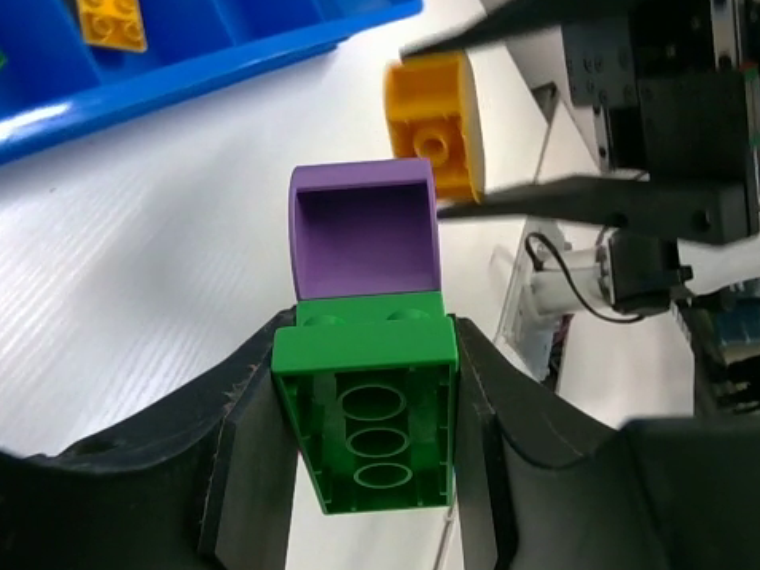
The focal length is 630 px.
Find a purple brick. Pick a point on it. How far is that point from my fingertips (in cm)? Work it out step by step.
Where the fingertips would meet: at (376, 328), depth ≈ 14.9 cm
Purple brick: at (360, 217), depth ≈ 14.8 cm
Ahead = object depth - fingertip depth = 14.8 - 14.9 = -0.1 cm
Right of the fingertips ≈ -0.4 cm
Down from the fingertips ≈ -2.6 cm
Distance = sqrt(ahead^2 + right^2 + down^2) = sqrt((-0.1)^2 + (-0.4)^2 + (-2.6)^2) = 2.6 cm
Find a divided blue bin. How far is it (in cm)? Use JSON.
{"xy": [195, 35], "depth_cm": 33.2}
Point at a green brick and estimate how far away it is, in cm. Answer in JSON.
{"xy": [364, 368], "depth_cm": 11.1}
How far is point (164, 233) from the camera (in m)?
0.340
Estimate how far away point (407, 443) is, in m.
0.130
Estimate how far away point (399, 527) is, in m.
0.445
